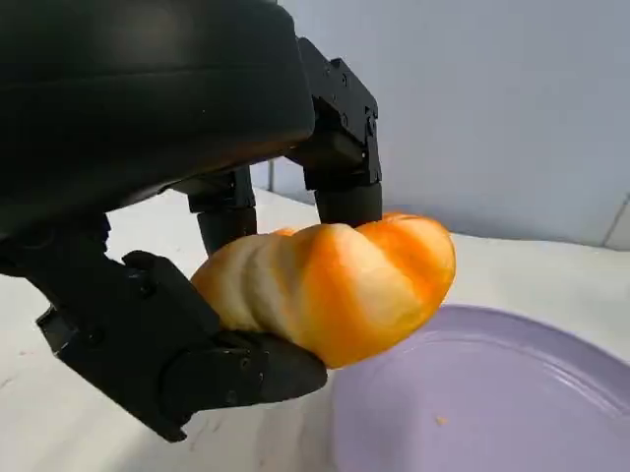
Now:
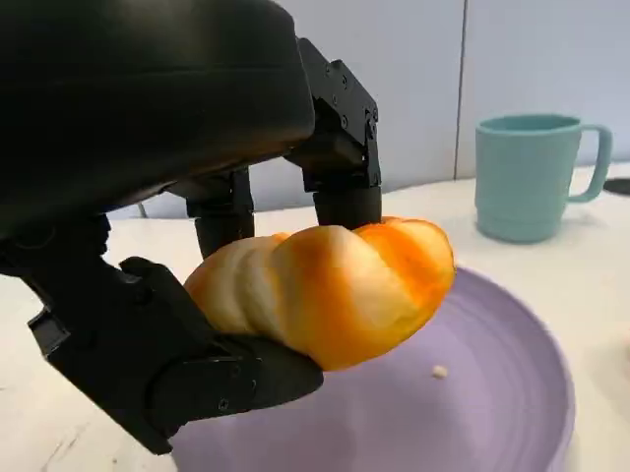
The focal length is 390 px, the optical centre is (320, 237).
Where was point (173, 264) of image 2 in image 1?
hidden
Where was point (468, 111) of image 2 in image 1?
out of view
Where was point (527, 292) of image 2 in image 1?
out of view
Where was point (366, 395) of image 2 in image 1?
out of view
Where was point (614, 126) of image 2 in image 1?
out of view
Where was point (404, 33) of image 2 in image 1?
[615, 83]
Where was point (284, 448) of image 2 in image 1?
out of view
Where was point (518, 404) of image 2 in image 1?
out of view
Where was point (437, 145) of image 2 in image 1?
[600, 208]
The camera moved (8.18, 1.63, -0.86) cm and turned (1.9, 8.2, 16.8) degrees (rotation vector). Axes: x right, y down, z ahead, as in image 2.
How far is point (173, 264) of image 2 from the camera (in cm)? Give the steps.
Match in image 1: hidden, so can't triangulate
Depth: about 36.7 cm
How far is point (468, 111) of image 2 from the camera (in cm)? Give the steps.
Match in image 1: out of view, so can't triangulate
Depth: about 44.7 cm
